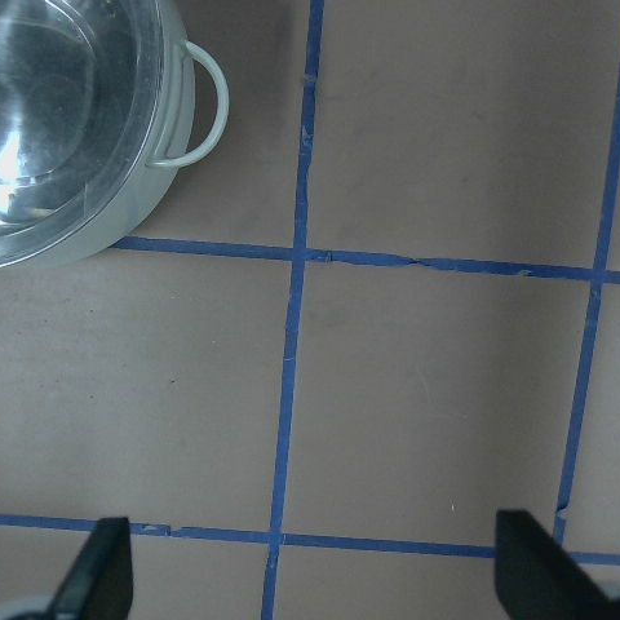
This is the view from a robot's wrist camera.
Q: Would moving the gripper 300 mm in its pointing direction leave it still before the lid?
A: No.
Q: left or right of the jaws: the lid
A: Left.
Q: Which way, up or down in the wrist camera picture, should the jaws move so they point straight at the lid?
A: Up.
